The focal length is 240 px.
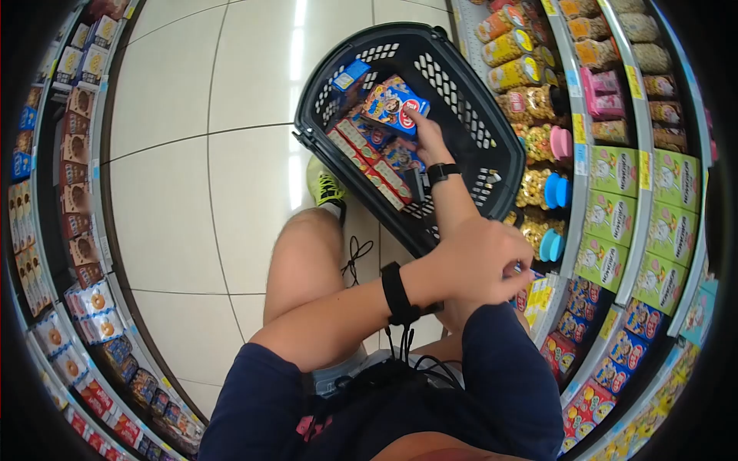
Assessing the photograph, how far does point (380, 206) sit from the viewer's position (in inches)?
16.23

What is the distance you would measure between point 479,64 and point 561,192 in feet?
1.813

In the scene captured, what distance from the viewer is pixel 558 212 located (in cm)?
61.1

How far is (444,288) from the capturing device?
218mm

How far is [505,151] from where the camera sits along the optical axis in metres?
0.479

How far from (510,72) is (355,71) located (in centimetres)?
54.0

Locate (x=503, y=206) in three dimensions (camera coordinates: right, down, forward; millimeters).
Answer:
(324, -31, 482)

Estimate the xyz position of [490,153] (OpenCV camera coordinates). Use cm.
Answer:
(32.6, -17.3, 53.3)

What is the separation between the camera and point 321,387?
1.055ft

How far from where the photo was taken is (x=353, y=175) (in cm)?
39.2

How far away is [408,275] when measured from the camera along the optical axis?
0.779 ft

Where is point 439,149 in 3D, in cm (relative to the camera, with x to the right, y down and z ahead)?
(14.1, -13.3, 41.5)

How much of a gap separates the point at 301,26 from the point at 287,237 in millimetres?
4376

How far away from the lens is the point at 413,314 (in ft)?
0.757

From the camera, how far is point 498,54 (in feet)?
1.888

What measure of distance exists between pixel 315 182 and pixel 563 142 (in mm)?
736
